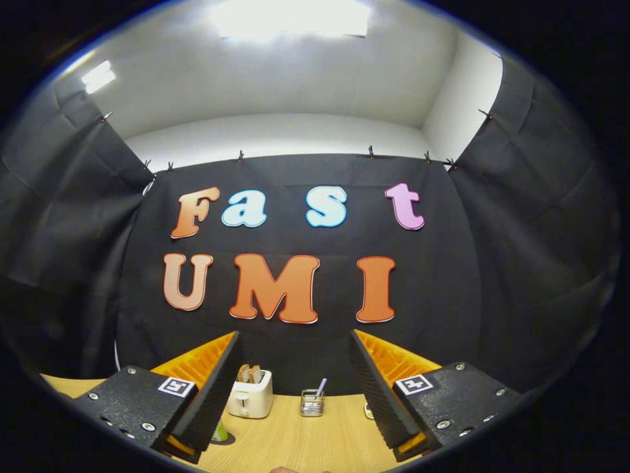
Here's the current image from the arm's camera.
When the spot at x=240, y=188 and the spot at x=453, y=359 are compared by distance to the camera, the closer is the spot at x=453, y=359.
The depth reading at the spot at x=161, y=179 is 121.9cm.
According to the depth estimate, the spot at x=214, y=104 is 176.0cm from the camera.
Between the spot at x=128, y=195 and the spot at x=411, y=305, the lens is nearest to the spot at x=411, y=305.
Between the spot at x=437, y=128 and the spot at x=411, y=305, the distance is 217.2cm.
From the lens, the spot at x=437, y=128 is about 176.4cm away.
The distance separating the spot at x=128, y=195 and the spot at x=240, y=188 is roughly 85.5cm.
